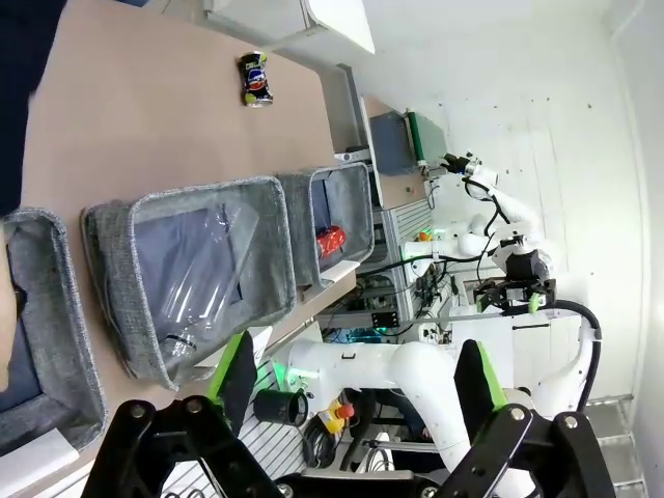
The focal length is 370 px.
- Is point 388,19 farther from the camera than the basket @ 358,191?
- yes
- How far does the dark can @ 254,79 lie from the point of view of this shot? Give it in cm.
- 56.6 centimetres
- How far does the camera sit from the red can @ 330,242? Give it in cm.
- 75.2 centimetres
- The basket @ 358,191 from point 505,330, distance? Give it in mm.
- 950 millimetres
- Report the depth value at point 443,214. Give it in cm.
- 197.8 centimetres
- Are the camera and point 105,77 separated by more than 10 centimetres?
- yes
